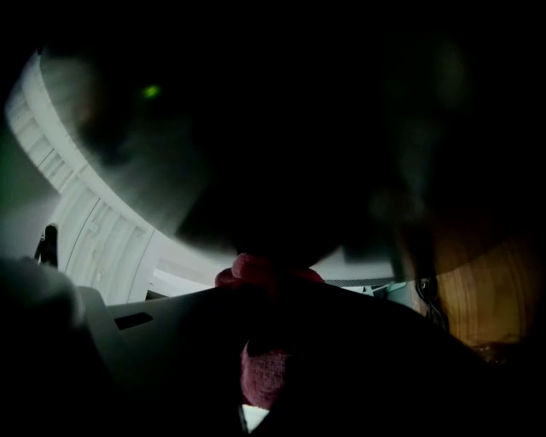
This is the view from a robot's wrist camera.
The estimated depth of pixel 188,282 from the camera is 106 centimeters.
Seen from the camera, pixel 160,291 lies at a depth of 120 centimeters.
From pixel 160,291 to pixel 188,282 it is 69 centimeters.
